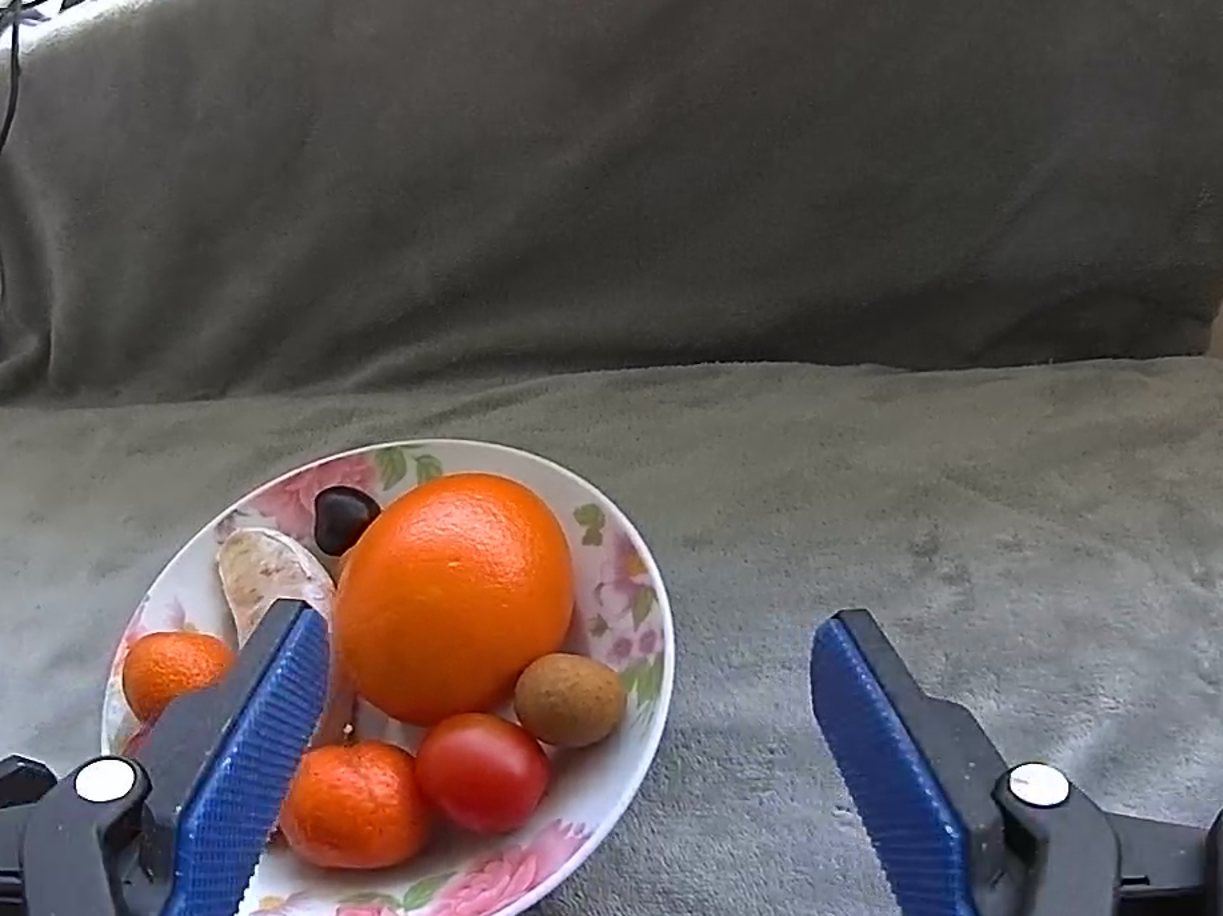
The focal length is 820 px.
<question>Suppose I rotate this shot 90° clockwise to make it portrait. Will the big orange at pixel column 458, row 588 sit lower or higher in the frame than the peeled pomelo segment at pixel column 264, row 564?</question>
<answer>Lower</answer>
<question>If the picture were rotated 90 degrees clockwise, would the peeled pomelo segment at pixel column 264, row 564 appear above or below the big orange at pixel column 458, row 588?</question>
<answer>Above</answer>
